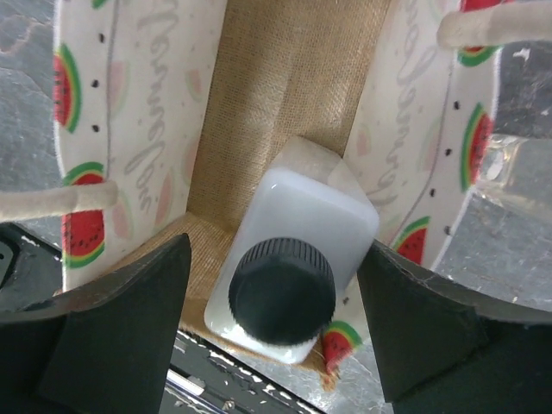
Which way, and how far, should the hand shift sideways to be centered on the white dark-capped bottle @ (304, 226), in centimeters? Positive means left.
-1.2
